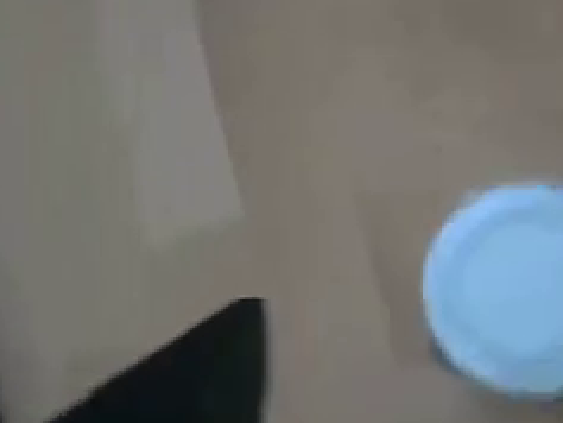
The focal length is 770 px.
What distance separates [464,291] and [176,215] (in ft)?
0.57

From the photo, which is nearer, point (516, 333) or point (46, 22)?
point (516, 333)

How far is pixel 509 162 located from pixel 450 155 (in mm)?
22

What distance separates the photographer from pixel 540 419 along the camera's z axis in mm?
249

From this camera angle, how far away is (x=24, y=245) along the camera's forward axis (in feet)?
1.11

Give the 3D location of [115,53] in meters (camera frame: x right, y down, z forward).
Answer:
(-0.072, -0.070, 0.350)

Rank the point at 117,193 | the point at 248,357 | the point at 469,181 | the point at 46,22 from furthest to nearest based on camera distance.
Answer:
the point at 46,22 → the point at 117,193 → the point at 469,181 → the point at 248,357

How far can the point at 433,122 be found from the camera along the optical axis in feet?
0.95

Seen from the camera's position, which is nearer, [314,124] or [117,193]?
[314,124]

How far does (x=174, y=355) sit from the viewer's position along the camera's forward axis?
8.7 centimetres

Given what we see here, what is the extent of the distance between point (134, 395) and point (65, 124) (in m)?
0.29

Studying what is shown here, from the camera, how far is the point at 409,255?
10.98 inches

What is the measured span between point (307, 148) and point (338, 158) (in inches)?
0.54

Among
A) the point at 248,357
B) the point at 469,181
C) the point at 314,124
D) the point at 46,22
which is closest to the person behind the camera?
the point at 248,357

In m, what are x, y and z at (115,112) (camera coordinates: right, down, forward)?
(-0.070, -0.043, 0.341)

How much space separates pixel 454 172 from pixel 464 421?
0.293 ft

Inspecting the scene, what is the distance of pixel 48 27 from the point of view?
36.8 centimetres

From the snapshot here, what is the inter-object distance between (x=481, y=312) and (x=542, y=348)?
0.01 m

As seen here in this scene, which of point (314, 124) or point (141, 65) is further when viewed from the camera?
point (141, 65)

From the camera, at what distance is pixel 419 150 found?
28.8cm

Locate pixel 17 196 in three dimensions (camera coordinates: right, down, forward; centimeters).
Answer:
(-11.3, -0.7, 34.8)

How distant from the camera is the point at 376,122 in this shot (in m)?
0.30

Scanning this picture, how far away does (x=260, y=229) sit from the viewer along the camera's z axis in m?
0.30
